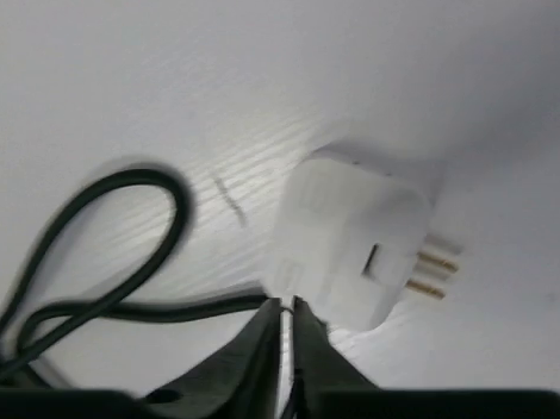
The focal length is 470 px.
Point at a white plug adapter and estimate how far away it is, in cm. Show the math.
Position in the image: (349, 231)
Edges: (327, 322), (368, 158)
Apparent size = √((368 - 327)² + (322 - 158)²) = 169 px
Physical size ≈ 6.8 cm
Depth = focal length · physical size / apparent size = 470 · 6.8 / 169 = 18.9 cm
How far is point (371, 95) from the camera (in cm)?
17.0
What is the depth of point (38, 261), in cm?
22.1
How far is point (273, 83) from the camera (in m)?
0.176
